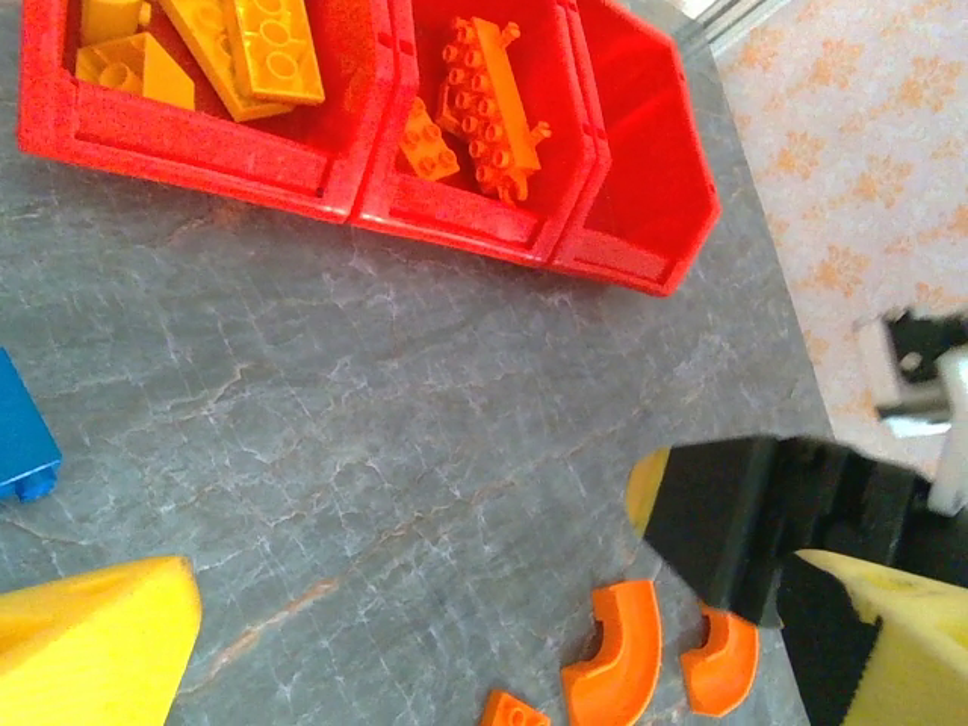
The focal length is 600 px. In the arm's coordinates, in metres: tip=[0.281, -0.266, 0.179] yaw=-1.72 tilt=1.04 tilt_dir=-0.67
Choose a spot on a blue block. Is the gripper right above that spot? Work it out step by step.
Blue block: pixel (27, 446)
Where the gripper would land: (197, 600)
Gap right in the picture ≈ -0.062 m
Gap up in the picture ≈ 0.041 m
Picture right, in the arm's axes = (cos(yaw), sin(yaw)) = (cos(-1.72), sin(-1.72)) = (-0.149, -0.989)
Picture up, in the arm's axes = (-sin(yaw), cos(yaw)) = (0.989, -0.149)
Move = gap right × picture right + gap up × picture up = -0.062 × (-0.149, -0.989) + 0.041 × (0.989, -0.149) = (0.050, 0.055) m
New position = tip + move = (0.281, -0.266) + (0.050, 0.055) = (0.331, -0.211) m
Length of the move = √(0.050² + 0.055²) = 0.074 m
Lined up (within 0.02 m)? 0.074 ≥ 0.02, so no
